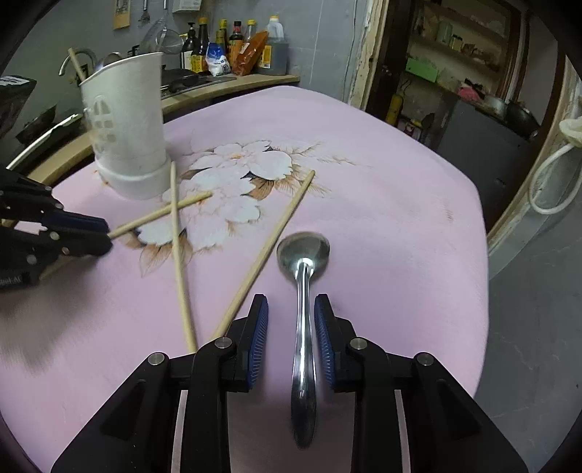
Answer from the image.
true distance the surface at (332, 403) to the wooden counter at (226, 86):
26.7 in.
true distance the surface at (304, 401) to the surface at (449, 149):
45.5 in.
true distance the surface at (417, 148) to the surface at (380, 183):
6.7 in.
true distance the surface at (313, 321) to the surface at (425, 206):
6.7 in.
